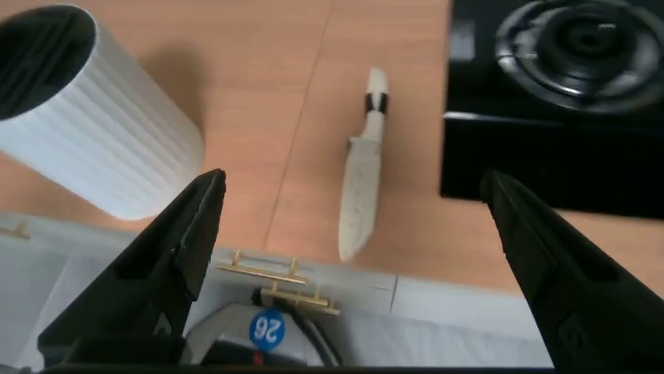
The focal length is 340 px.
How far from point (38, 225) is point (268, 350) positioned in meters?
0.730

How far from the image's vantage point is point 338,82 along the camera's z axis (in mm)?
499

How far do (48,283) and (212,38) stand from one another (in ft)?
4.126

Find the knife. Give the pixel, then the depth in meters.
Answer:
[361,165], 0.419 meters

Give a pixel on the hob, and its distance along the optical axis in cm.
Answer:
[561, 104], 43.3 cm

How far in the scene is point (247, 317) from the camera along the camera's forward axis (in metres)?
1.115

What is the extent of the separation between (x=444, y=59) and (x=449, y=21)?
0.260 ft

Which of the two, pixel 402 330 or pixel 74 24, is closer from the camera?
pixel 74 24

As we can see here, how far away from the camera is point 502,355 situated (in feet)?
3.187

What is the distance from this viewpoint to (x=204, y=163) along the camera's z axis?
0.465 metres

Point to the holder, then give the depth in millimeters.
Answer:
[93,124], 306 millimeters

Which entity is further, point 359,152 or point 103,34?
point 359,152

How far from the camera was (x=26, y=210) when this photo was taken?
471 mm

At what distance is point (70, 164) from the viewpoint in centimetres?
31.4

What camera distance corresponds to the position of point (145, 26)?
61.6 centimetres

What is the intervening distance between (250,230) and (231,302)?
0.863 m

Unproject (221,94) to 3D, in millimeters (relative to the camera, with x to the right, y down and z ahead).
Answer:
(-165, -140, 518)

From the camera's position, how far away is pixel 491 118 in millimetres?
437

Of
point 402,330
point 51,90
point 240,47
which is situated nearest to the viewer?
point 51,90

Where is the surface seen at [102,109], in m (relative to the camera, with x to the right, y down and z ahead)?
(-0.208, -0.069, 0.308)
